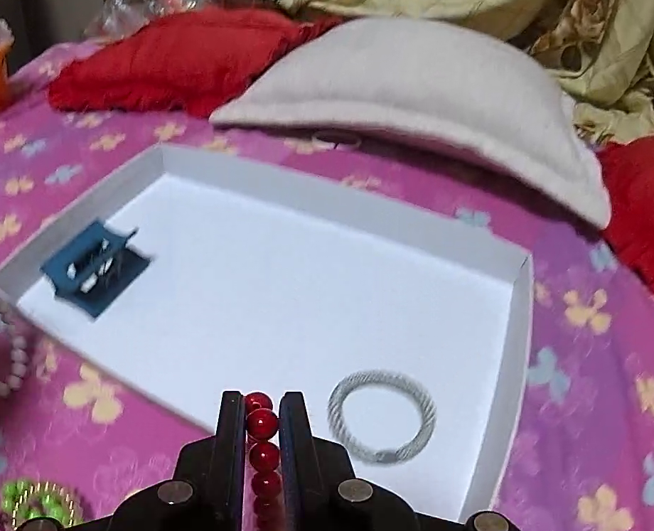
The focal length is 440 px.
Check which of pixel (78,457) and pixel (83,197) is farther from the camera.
pixel (83,197)
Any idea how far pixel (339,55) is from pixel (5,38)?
approximately 49.6 cm
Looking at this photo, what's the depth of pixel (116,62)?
approximately 52.3 cm
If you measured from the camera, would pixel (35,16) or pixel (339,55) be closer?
pixel (339,55)
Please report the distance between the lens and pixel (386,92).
approximately 40.6 cm
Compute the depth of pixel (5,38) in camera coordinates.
approximately 45.9 cm
